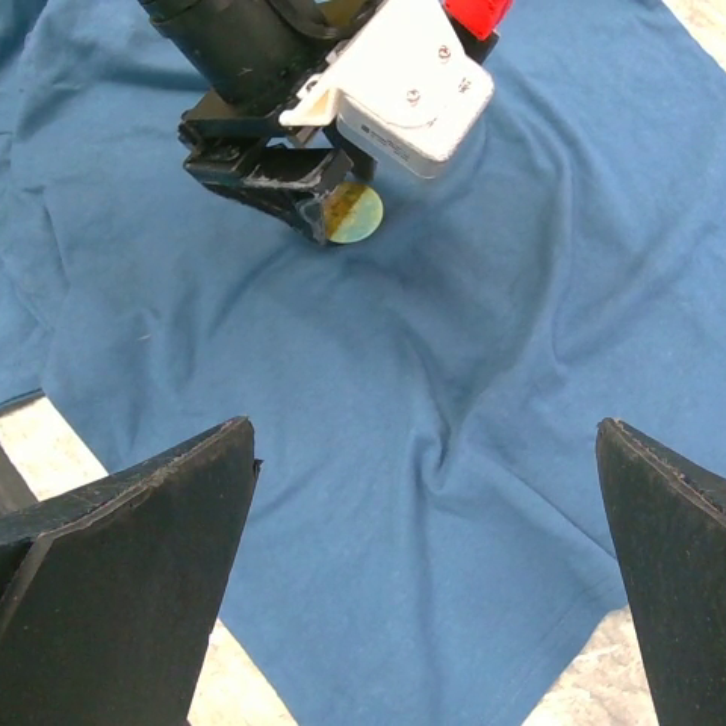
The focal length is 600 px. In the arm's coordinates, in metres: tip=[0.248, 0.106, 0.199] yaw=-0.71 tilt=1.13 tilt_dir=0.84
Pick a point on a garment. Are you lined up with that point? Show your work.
Garment: at (631, 253)
Spot straight below the gripper: (424, 479)
Error right in the image: about 0.126 m
Error up in the image: about 0.137 m
Image right, in the arm's axes = (cos(yaw), sin(yaw)) = (cos(-0.71), sin(-0.71)) = (0.758, -0.652)
Image up, in the arm's axes = (-sin(yaw), cos(yaw)) = (0.652, 0.758)
Move = error right * image right + error up * image up = 0.126 * (0.758, -0.652) + 0.137 * (0.652, 0.758) = (0.185, 0.022) m
Goal = tip + move = (0.248, 0.106) + (0.185, 0.022) = (0.433, 0.128) m
Distance to move = sqrt(0.185^2 + 0.022^2) = 0.186 m
Lined up (within 0.02 m)? 0.186 >= 0.02, so no
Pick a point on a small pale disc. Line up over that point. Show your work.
Small pale disc: at (354, 207)
Spot straight below the gripper: (424, 479)
Error right in the image: about -0.045 m
Error up in the image: about 0.161 m
Image right, in the arm's axes = (cos(yaw), sin(yaw)) = (cos(-0.71), sin(-0.71)) = (0.758, -0.652)
Image up, in the arm's axes = (-sin(yaw), cos(yaw)) = (0.652, 0.758)
Move = error right * image right + error up * image up = -0.045 * (0.758, -0.652) + 0.161 * (0.652, 0.758) = (0.071, 0.151) m
Goal = tip + move = (0.248, 0.106) + (0.071, 0.151) = (0.319, 0.257) m
Distance to move = sqrt(0.071^2 + 0.151^2) = 0.167 m
Already lined up (within 0.02 m)? 0.167 >= 0.02, so no
